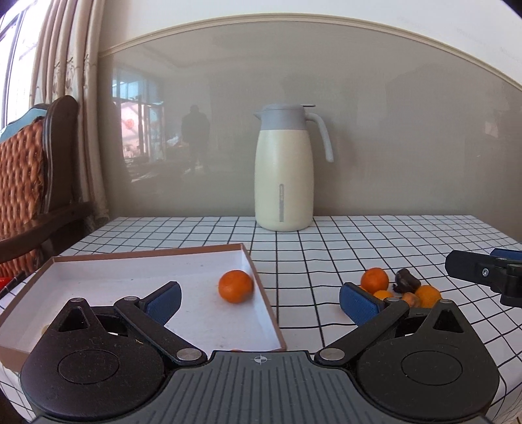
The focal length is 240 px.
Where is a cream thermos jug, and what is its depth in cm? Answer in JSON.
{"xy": [284, 170], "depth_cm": 48.2}
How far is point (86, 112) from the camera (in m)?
0.535
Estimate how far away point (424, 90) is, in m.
0.506
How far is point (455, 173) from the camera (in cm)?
57.4
